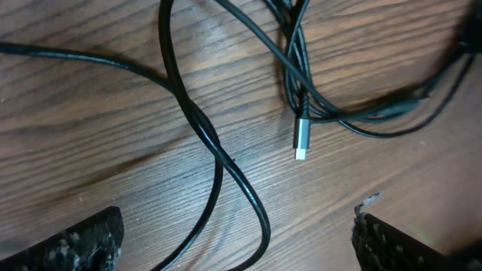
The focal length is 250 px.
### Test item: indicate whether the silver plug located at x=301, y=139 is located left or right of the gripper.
right

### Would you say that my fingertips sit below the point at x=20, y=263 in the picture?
no

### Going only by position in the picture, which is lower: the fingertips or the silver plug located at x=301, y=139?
the fingertips

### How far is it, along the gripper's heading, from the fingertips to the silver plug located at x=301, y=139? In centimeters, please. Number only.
8.1

